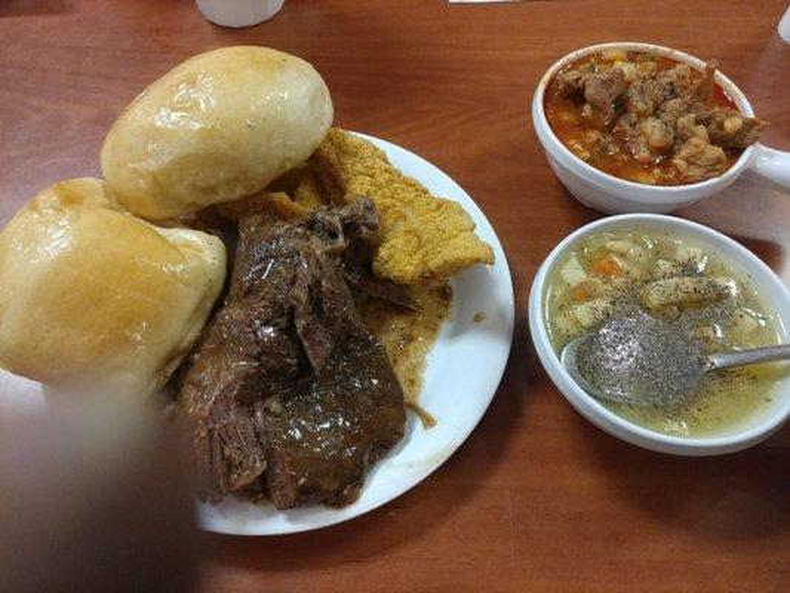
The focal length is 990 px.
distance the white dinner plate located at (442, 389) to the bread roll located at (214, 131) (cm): 19
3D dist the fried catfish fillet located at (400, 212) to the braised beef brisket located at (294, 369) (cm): 13
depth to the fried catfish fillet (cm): 60
